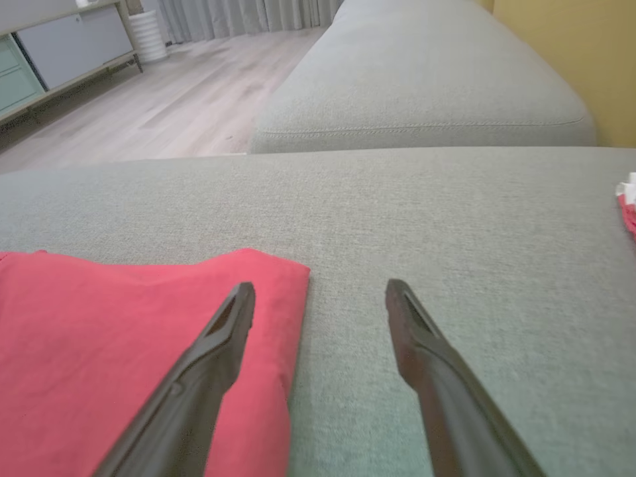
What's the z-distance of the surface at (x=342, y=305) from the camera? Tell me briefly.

About 7.7 inches.

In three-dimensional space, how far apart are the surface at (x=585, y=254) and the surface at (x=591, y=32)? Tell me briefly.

Best guess: 22.9 inches.

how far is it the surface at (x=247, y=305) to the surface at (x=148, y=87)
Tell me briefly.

About 105.5 inches.

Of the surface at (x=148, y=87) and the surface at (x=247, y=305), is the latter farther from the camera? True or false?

False.

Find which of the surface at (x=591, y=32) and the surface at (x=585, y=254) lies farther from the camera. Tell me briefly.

I think the surface at (x=591, y=32).

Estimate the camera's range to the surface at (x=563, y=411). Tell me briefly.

About 5.5 inches from the camera.

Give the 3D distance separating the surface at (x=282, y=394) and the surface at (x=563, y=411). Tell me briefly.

It comes to 5.0 inches.

